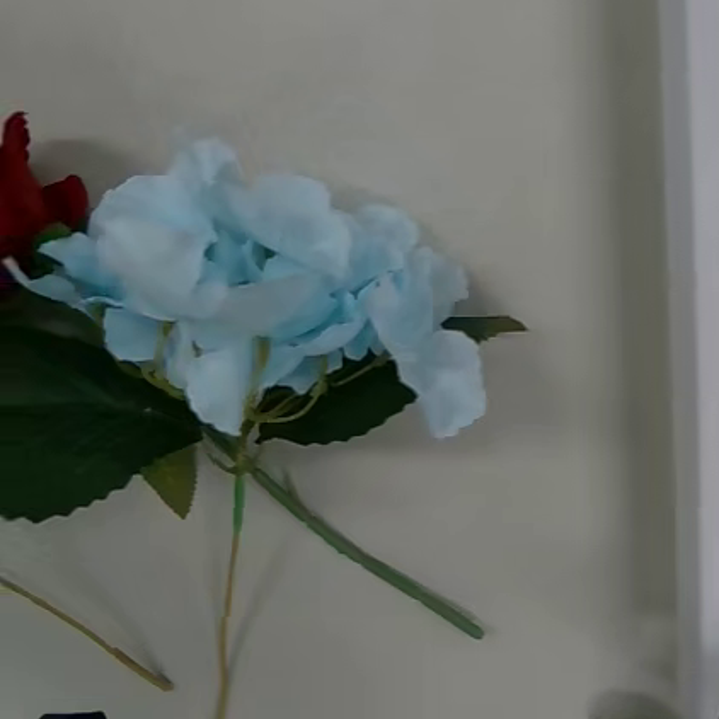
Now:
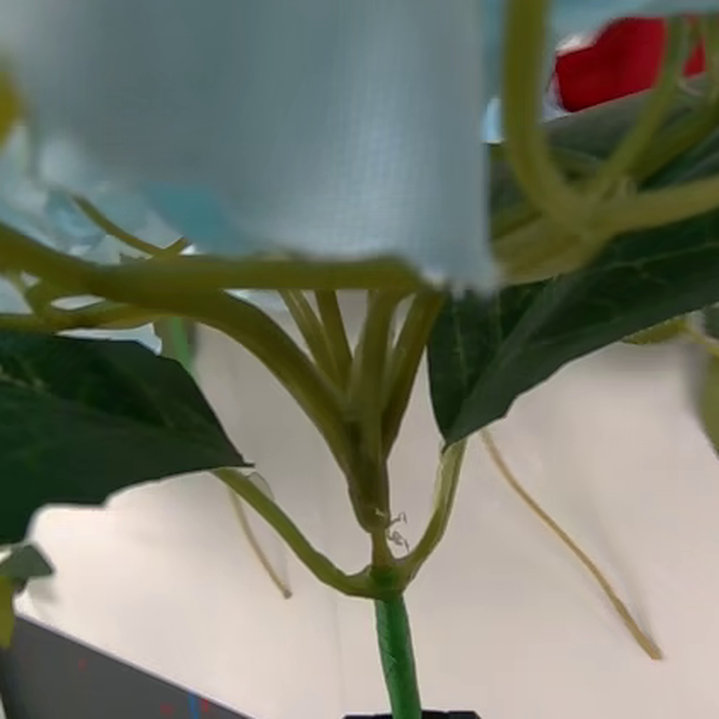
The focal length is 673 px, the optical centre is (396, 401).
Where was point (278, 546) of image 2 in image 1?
out of view
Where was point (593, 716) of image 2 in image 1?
out of view
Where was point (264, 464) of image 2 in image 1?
out of view
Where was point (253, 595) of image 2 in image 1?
out of view
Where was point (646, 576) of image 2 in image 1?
[142, 618]
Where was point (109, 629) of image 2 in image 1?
out of view
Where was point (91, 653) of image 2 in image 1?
out of view
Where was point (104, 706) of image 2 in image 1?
out of view
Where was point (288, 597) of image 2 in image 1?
out of view
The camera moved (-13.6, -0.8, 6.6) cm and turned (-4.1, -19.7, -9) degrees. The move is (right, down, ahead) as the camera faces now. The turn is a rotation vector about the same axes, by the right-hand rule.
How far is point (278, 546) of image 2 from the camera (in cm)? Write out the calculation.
In image 1: out of view, so can't triangulate
Depth by eye ≈ 43.6 cm
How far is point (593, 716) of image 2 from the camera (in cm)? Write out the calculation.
In image 1: out of view, so can't triangulate
Depth by eye ≈ 34.4 cm
